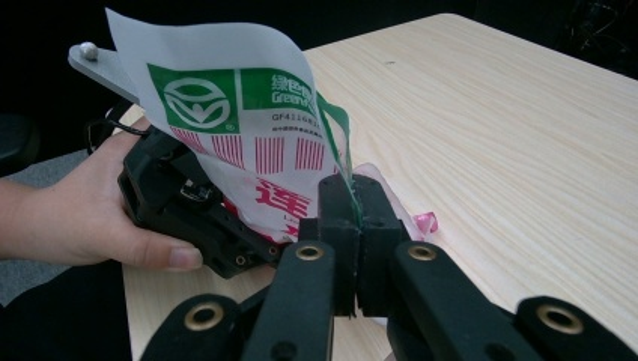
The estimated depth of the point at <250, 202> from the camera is 15 cm.
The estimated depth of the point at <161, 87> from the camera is 11 cm.
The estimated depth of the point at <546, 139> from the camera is 33 cm.
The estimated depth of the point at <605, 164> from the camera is 30 cm.
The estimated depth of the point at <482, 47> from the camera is 49 cm.
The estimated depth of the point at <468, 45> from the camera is 50 cm.
